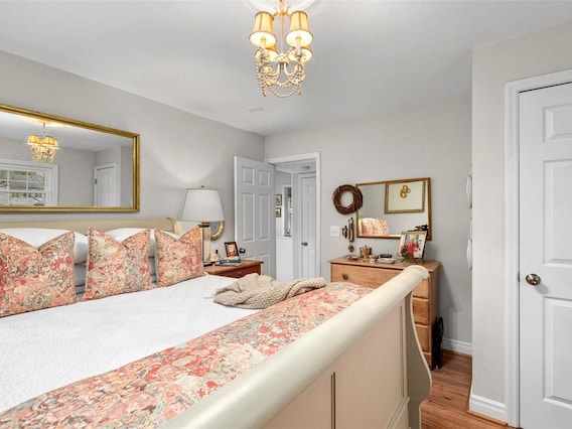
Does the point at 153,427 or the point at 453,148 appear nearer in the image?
the point at 153,427

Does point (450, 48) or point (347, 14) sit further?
point (450, 48)

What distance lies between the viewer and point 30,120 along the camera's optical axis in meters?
2.13

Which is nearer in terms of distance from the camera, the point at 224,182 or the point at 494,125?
the point at 494,125

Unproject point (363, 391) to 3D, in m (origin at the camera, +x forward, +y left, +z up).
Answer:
(1.14, -0.28, -0.64)

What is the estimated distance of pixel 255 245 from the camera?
396 cm

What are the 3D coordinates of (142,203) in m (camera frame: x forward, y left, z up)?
(2.83, 1.31, 0.10)

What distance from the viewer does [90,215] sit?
246 centimetres

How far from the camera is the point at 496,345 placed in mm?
2006

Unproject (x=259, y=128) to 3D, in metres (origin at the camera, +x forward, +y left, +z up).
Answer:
(3.90, 0.34, 1.07)

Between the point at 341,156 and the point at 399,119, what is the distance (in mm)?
729

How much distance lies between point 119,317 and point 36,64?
192 centimetres

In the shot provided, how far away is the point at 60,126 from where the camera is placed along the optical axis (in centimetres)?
228

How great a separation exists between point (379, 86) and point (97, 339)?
104 inches

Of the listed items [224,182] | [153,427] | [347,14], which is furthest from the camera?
[224,182]

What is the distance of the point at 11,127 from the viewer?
206 cm

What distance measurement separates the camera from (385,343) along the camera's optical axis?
1.37 m

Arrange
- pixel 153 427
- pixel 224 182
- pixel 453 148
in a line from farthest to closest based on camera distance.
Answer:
1. pixel 224 182
2. pixel 453 148
3. pixel 153 427

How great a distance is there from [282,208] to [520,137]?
3917 mm

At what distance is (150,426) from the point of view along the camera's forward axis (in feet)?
1.79

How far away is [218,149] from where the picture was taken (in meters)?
3.60

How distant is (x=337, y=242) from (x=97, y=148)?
8.55 feet

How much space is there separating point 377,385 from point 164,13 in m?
2.08
